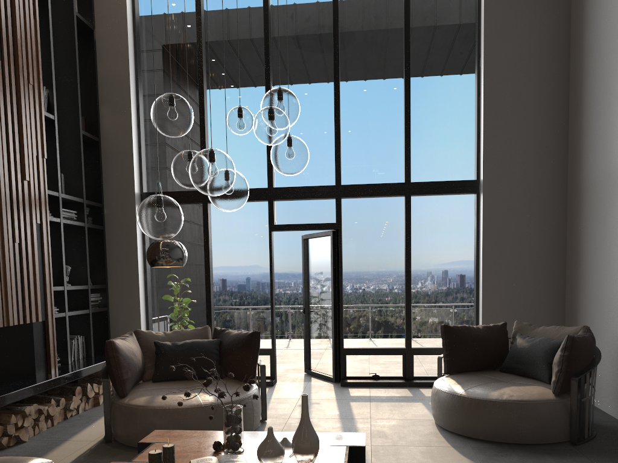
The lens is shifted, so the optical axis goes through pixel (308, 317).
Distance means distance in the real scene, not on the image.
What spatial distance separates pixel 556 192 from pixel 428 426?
10.9ft

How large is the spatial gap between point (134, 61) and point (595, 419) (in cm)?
671

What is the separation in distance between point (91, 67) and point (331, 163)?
3.22m

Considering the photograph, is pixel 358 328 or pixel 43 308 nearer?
pixel 43 308

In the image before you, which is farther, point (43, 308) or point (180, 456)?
point (43, 308)

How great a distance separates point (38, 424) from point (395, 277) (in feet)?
14.1

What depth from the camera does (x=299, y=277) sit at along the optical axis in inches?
965

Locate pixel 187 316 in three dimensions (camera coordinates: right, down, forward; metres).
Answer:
(-1.62, -0.01, 7.04)

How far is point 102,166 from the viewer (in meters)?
6.72

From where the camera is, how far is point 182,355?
5.09 metres

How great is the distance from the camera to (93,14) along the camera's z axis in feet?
21.5

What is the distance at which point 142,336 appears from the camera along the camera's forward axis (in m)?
5.27

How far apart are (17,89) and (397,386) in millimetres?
5095

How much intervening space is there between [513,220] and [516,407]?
2.84 metres

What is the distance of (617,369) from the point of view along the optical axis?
4.95 m

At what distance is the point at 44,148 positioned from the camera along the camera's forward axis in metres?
5.24

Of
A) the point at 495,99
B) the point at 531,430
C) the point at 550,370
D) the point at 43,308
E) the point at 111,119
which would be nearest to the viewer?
the point at 531,430

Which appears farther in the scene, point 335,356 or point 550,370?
point 335,356

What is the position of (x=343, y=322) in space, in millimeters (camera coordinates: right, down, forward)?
(433, 61, 6713)

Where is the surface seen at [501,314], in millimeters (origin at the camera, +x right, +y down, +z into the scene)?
(2310, -36, 6329)

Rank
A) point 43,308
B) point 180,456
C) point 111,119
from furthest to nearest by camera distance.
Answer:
point 111,119
point 43,308
point 180,456

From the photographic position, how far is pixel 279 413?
213 inches

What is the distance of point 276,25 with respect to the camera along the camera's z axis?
6.60 metres
